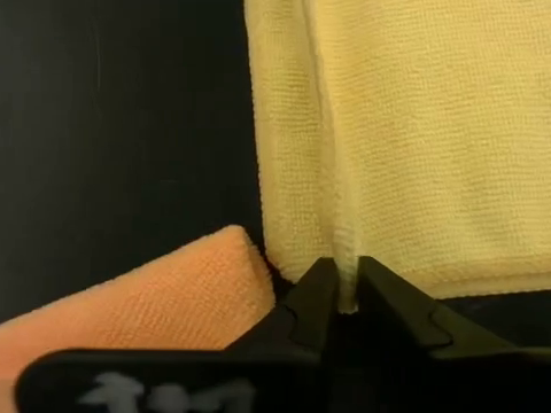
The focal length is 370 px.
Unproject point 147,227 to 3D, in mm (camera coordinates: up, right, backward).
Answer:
(-8, -46, -138)

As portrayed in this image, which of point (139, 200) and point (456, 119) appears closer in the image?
point (456, 119)

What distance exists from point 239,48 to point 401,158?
73 mm

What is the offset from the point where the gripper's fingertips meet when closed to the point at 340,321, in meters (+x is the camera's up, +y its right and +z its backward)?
(-0.018, 0.001, -0.010)

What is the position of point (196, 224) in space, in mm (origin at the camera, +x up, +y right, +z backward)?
(-6, -27, -134)

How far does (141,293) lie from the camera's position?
112 mm

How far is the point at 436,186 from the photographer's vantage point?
11.4 centimetres

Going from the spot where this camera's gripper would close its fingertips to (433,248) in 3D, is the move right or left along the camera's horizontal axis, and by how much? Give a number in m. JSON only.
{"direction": "right", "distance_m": 0.029}

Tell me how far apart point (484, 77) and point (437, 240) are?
5.7 centimetres

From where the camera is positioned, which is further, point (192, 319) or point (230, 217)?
point (230, 217)

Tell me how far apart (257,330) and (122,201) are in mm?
97

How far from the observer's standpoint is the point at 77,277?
0.461 feet

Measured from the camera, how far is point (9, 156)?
15.5cm

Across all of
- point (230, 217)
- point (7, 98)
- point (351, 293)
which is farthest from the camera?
point (7, 98)

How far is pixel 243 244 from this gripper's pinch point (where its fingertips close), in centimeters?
3.1

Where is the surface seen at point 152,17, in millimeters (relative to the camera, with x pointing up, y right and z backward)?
(74, -48, -150)

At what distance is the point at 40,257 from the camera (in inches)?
5.71

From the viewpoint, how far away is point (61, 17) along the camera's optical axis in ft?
0.523

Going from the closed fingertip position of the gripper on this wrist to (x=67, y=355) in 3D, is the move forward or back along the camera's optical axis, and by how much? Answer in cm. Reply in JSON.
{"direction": "back", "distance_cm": 7.0}

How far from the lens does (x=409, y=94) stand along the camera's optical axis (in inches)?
4.72

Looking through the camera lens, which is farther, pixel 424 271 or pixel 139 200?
pixel 139 200

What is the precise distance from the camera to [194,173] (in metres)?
0.137

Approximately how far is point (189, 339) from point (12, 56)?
140 millimetres

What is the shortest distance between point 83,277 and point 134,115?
0.205ft

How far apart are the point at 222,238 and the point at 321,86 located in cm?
5.9

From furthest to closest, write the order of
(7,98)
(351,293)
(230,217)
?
(7,98) → (230,217) → (351,293)

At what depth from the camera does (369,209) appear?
116mm
